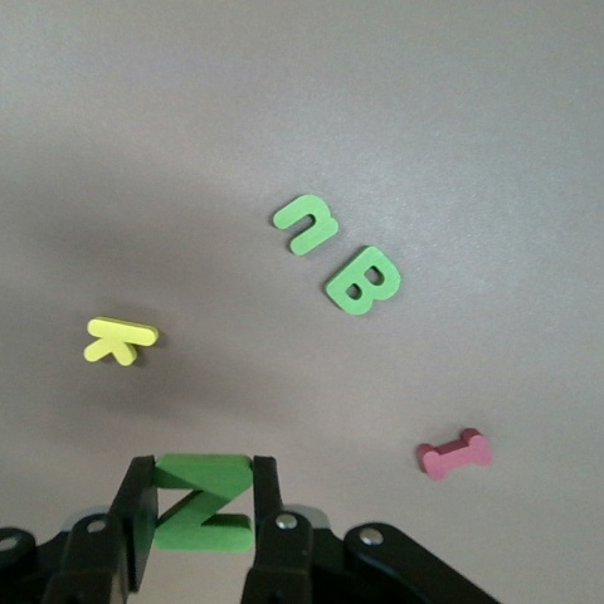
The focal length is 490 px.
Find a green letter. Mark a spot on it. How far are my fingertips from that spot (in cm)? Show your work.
Where the fingertips would meet: at (203, 481), depth ≈ 16.4 cm
Green letter: at (351, 277), depth ≈ 22.4 cm
Forward = object depth − fingertip depth = 22.4 − 16.4 = 6.0 cm
Right of the fingertips ≈ 6.4 cm
Down from the fingertips ≈ -7.2 cm
Straight-line distance = √(forward² + right² + down²) = √(6.0² + 6.4² + (-7.2)²) = 11.3 cm
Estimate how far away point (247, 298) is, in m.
0.237
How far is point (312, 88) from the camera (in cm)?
21.7
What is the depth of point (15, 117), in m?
0.228
